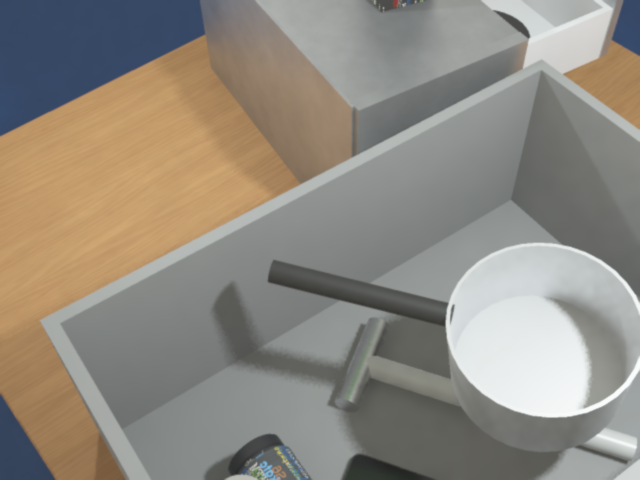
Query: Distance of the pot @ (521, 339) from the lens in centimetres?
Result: 81.1
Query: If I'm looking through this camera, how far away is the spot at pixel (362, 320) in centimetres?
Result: 96.4
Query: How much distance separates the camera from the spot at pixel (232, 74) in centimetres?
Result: 117.9
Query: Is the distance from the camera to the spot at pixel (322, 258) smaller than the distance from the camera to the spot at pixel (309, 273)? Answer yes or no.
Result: no
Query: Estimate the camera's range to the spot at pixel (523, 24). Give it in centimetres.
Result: 106.5
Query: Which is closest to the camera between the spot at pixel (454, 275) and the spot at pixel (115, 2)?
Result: spot at pixel (454, 275)
